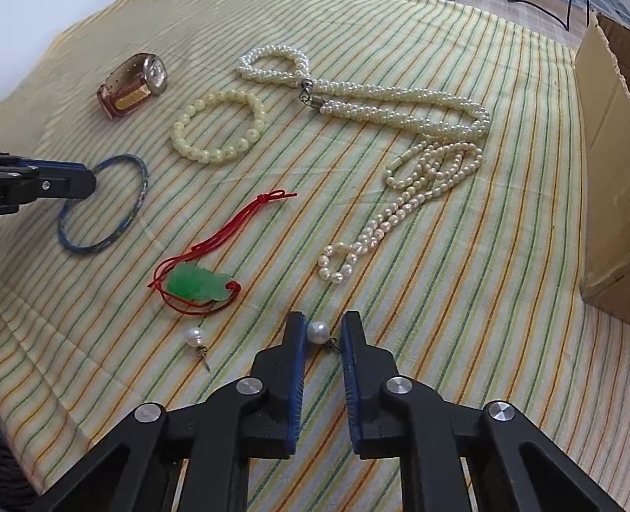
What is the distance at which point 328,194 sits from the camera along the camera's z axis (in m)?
0.150

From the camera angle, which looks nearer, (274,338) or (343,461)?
(343,461)

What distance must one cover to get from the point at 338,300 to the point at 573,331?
10.5 centimetres

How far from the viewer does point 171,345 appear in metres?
0.124

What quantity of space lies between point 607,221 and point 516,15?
0.314 m

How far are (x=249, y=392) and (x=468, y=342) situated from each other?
84 millimetres

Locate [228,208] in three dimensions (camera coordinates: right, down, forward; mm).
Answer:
(-41, -22, 152)

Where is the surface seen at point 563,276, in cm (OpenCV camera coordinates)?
(11.2, 1.1, 12.1)

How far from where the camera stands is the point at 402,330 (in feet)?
0.396

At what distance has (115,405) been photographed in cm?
11.2

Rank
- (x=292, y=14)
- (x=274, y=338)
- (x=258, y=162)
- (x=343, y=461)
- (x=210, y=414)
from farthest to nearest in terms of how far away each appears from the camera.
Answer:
(x=292, y=14) → (x=258, y=162) → (x=274, y=338) → (x=343, y=461) → (x=210, y=414)

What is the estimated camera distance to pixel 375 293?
0.128m

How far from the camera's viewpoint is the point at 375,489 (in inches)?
3.72

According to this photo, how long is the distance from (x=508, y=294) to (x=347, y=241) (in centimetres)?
7.3

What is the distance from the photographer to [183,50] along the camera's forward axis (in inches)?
9.02

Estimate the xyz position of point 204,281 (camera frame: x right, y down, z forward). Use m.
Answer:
(-0.046, 0.011, 0.134)

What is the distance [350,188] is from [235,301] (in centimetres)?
7.2

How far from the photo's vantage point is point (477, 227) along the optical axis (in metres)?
0.136

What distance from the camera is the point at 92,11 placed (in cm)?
32.5

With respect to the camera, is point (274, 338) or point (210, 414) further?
point (274, 338)

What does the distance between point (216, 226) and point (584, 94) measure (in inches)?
10.14

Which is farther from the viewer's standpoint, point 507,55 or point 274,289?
point 507,55

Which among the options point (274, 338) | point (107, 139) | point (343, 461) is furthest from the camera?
point (107, 139)
